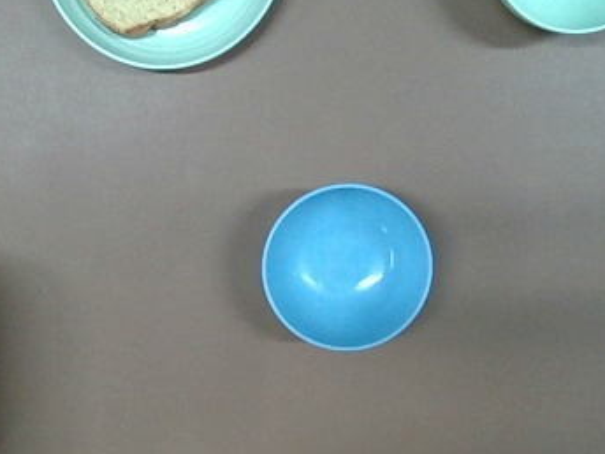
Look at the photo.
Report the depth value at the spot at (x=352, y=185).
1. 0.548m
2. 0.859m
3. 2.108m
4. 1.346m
1
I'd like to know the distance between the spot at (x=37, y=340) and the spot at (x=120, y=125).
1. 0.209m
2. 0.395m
1
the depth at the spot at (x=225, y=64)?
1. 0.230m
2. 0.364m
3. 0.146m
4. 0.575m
4
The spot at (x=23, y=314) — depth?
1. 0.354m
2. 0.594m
2
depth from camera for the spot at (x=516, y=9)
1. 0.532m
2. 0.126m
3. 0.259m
1
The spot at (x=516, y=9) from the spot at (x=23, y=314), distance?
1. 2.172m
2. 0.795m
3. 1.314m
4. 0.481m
4
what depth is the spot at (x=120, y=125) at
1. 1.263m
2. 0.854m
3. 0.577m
3
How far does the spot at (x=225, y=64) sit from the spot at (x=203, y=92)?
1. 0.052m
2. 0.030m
2
